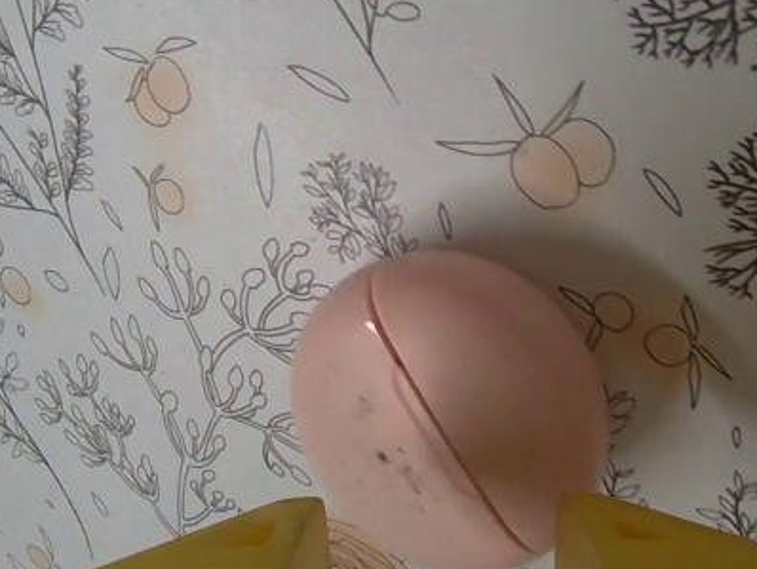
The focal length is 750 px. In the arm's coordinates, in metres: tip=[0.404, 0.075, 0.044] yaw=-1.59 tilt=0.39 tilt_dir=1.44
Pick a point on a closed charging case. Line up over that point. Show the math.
Closed charging case: at (447, 400)
Spot straight below the gripper: (464, 488)
Gap right in the image ≈ -0.003 m
Gap up in the image ≈ 0.012 m
Image right, in the arm's axes = (cos(yaw), sin(yaw)) = (cos(-1.59), sin(-1.59)) = (-0.019, -1.000)
Image up, in the arm's axes = (-sin(yaw), cos(yaw)) = (1.000, -0.019)
Move = gap right · image right + gap up · image up = -0.003 · (-0.019, -1.000) + 0.012 · (1.000, -0.019) = (0.012, 0.003) m
Target = tip + move = (0.404, 0.075) + (0.012, 0.003) = (0.416, 0.078) m
Distance to move = √(0.012² + 0.003²) = 0.012 m
Lined up before the move (within 0.02 m)? 0.012 < 0.02, so yes
